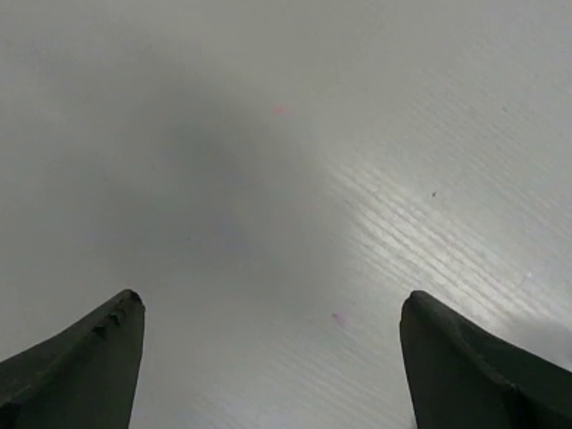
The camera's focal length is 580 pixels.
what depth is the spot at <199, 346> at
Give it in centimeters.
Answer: About 30 cm from the camera.
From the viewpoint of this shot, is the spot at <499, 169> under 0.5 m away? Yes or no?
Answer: yes
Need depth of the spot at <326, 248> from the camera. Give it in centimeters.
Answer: It's roughly 29 cm from the lens.
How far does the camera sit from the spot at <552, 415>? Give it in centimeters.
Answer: Estimated at 7 cm.
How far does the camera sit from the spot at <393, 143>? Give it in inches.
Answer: 11 in or so.
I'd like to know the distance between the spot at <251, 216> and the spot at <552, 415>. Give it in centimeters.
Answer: About 23 cm, straight-line.
